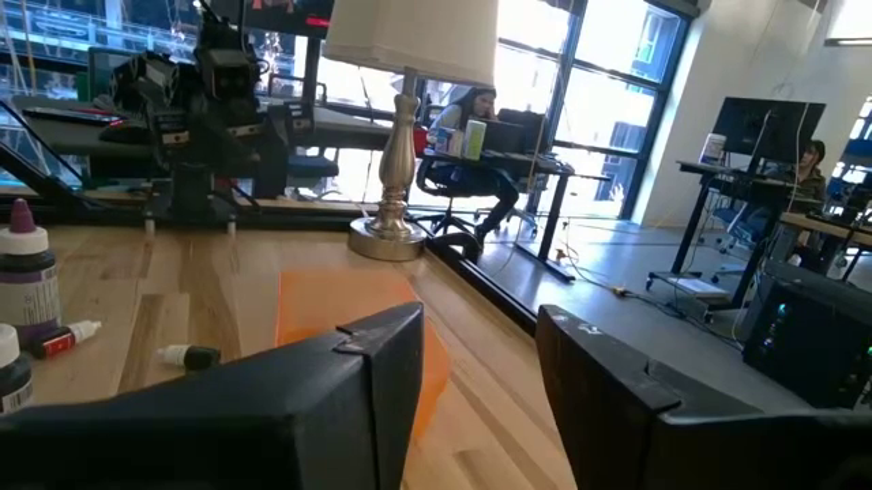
In gripper-forward terms, how far away is the bottle at (29, 272) from the tips?
Options: 438 mm | 211 mm
211 mm

Relative to the hand, does the bottle at (29, 272) fall on the left or right?
Options: right | left
left

What lateral offset separates the white cap at (10, 353) from the gripper's fingertips?
Options: 236 mm to the right | 236 mm to the left
236 mm to the left

Moving forward 200 mm along where it's aimed, does the hand stay short of the white cap at (10, 353)?
Options: Yes | No
No

on the wrist cam picture how far up or down is the white cap at (10, 353) from where the fingers aim
Options: 75 mm down | 75 mm up
75 mm down

